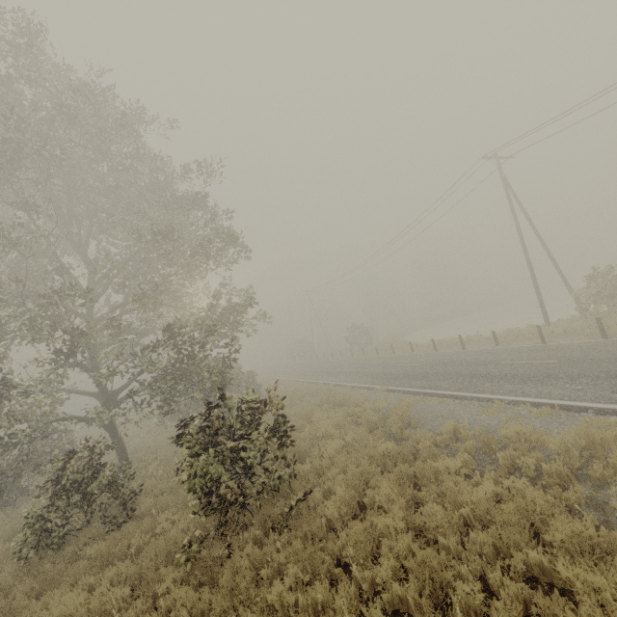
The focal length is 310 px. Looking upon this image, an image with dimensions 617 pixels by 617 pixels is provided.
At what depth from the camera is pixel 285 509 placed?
6.86m

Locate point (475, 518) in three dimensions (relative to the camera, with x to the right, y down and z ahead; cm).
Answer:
(295, 370, 544)

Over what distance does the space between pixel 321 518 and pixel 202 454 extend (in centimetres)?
287

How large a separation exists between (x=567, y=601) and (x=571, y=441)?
9.76 feet

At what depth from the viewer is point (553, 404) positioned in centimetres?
848

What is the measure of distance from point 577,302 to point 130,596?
2373 cm

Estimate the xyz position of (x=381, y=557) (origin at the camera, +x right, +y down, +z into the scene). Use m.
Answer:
(1.20, 4.09, 5.07)

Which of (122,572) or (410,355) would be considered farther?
(410,355)

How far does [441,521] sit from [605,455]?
341 centimetres

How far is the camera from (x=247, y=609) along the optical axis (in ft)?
15.0

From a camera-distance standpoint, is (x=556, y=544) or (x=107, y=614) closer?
(x=556, y=544)

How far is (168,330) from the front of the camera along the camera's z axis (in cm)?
1124

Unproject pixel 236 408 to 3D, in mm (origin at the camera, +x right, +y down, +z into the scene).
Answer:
(-1595, 2216, 6852)

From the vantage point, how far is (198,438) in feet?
21.7

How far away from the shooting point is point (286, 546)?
5707 mm

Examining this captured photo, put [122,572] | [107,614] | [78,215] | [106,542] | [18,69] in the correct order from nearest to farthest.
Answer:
[107,614]
[122,572]
[106,542]
[18,69]
[78,215]

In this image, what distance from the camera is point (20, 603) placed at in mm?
6199

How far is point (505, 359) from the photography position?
14.1 metres

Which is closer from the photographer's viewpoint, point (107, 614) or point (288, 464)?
point (107, 614)

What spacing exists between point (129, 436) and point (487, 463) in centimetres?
2376

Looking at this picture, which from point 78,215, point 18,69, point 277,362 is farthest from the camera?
point 277,362
